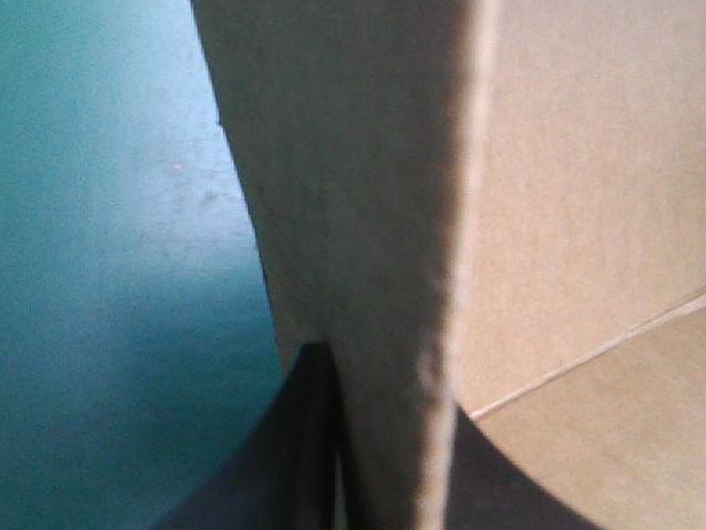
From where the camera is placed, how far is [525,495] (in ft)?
0.239

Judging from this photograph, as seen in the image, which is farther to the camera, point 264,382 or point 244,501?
point 264,382

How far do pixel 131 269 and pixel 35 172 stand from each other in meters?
0.065

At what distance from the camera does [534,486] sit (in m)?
0.075

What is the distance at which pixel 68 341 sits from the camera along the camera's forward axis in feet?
1.028

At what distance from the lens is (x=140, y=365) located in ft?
1.053

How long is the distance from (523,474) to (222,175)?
0.973 feet

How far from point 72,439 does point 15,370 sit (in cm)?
4.0

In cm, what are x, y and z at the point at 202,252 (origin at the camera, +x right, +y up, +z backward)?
(-7.7, 0.6, -34.0)

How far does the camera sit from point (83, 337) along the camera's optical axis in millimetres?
315

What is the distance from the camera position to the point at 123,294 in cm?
32.5

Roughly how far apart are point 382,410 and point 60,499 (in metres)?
0.262

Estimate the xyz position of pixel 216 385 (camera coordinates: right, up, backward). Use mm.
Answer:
(-67, -59, -330)

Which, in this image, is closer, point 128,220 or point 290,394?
point 290,394

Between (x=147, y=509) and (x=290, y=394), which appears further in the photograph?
(x=147, y=509)

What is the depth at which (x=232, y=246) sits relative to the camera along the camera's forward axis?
0.346m

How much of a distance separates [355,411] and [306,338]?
2.4 centimetres

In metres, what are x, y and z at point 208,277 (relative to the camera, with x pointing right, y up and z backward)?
(-0.073, -0.006, -0.339)

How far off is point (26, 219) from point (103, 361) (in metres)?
0.077

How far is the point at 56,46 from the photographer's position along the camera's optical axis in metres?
0.336

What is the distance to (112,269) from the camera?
32.5 centimetres
